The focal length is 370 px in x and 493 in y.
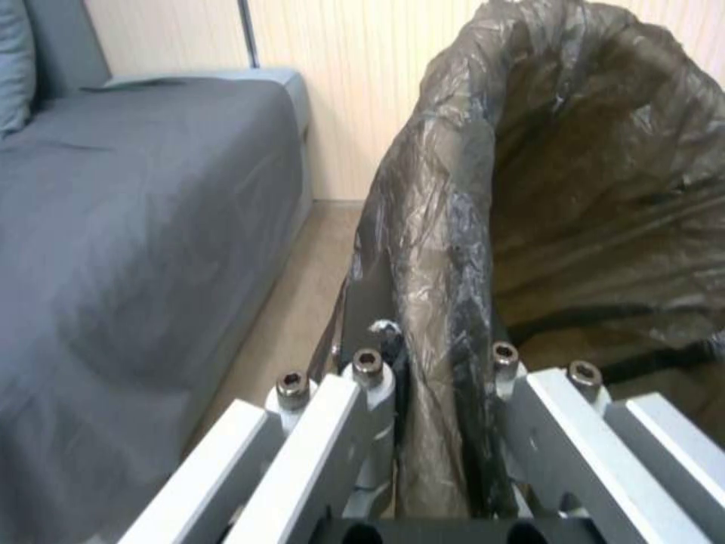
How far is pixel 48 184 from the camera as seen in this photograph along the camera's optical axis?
539 millimetres

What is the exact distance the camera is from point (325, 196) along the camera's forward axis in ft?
3.450

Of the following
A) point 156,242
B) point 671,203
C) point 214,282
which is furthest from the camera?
point 214,282

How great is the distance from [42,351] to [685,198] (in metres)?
0.470

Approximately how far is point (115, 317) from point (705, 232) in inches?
18.62

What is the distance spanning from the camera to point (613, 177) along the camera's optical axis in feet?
0.605

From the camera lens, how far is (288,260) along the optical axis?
2.975 ft

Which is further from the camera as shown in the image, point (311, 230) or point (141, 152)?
point (311, 230)

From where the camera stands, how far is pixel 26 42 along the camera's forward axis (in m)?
0.799

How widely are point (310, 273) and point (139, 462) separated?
0.515 metres

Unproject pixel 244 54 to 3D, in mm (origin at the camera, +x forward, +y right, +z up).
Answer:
(921, -292, 408)

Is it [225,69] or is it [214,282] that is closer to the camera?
[214,282]

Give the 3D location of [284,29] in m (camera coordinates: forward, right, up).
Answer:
(0.878, -0.184, 0.433)

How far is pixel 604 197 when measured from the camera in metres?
0.191

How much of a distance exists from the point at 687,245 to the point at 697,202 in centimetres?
1.7

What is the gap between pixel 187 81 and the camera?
0.860m

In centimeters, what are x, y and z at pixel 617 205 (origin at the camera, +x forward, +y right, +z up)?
(19.2, 13.2, 2.7)

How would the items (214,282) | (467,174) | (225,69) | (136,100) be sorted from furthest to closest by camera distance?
(225,69)
(136,100)
(214,282)
(467,174)

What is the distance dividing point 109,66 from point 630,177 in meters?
1.224

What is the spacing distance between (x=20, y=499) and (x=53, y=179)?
0.375m

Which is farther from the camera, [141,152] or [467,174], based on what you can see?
[141,152]

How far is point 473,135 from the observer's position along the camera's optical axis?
0.116 metres

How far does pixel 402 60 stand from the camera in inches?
33.75
